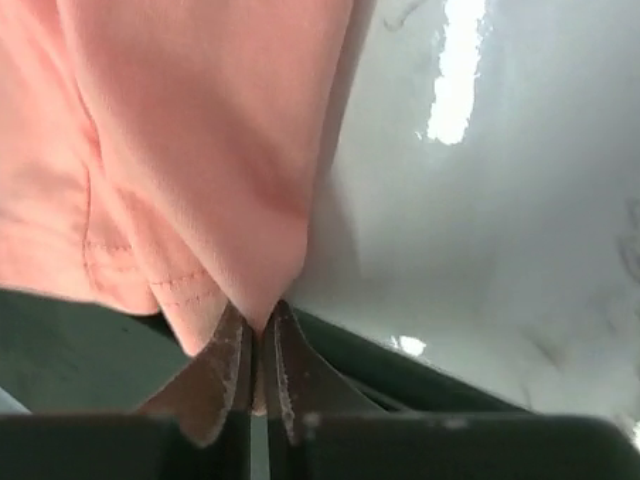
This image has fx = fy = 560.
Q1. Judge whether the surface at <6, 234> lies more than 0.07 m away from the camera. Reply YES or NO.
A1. YES.

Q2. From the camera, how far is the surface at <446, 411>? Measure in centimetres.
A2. About 13.9 cm.

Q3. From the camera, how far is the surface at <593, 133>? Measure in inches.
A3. About 3.7 in.

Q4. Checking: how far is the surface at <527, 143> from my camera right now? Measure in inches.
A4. About 4.0 in.

